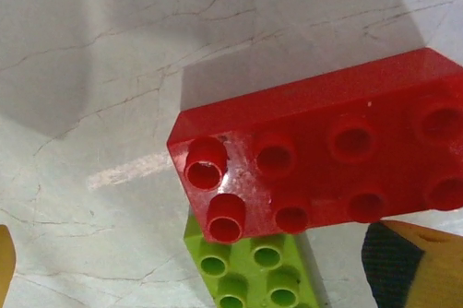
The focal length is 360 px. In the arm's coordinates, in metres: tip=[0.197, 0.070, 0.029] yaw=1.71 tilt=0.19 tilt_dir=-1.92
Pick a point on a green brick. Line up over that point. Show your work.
Green brick: pixel (261, 281)
Spot straight below the gripper: (190, 232)
Error right in the image ≈ 0.021 m
Error up in the image ≈ -0.025 m
Image right, in the arm's axes = (cos(yaw), sin(yaw)) = (cos(1.71), sin(1.71)) = (-0.139, 0.990)
Image up, in the arm's axes = (-sin(yaw), cos(yaw)) = (-0.990, -0.139)
Move = error right × image right + error up × image up = 0.021 × (-0.139, 0.990) + (-0.025) × (-0.990, -0.139) = (0.022, 0.024) m
Target = tip + move = (0.197, 0.070) + (0.022, 0.024) = (0.219, 0.094) m
Length of the move = √(0.022² + 0.024²) = 0.033 m
Lined up before moving (within 0.02 m)? 0.033 ≥ 0.02, so no
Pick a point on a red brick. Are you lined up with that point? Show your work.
Red brick: pixel (325, 161)
Spot straight below the gripper: (190, 232)
Error right in the image ≈ 0.031 m
Error up in the image ≈ 0.026 m
Image right, in the arm's axes = (cos(yaw), sin(yaw)) = (cos(1.71), sin(1.71)) = (-0.139, 0.990)
Image up, in the arm's axes = (-sin(yaw), cos(yaw)) = (-0.990, -0.139)
Move = error right × image right + error up × image up = 0.031 × (-0.139, 0.990) + 0.026 × (-0.990, -0.139) = (-0.030, 0.027) m
Target = tip + move = (0.197, 0.070) + (-0.030, 0.027) = (0.167, 0.097) m
Length of the move = √((-0.030)² + 0.027²) = 0.040 m
Lined up (within 0.02 m)? 0.040 ≥ 0.02, so no
